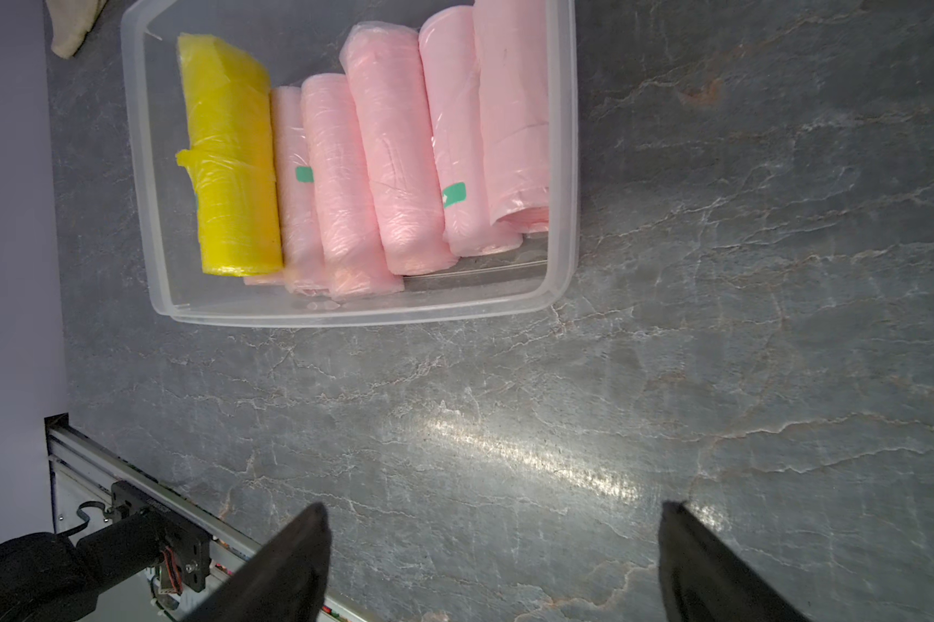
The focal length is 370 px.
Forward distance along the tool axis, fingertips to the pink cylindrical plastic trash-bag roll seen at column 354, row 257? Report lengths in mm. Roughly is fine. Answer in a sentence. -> It's 168 mm.
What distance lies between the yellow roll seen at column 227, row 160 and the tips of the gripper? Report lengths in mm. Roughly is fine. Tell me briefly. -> 257 mm.
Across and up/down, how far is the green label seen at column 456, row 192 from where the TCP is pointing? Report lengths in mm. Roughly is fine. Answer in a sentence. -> Translate 21 mm to the left and 54 mm up.
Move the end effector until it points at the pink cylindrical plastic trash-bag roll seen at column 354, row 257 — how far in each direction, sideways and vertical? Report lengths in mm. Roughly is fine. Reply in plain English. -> 90 mm to the left and 14 mm up in the gripper's frame.
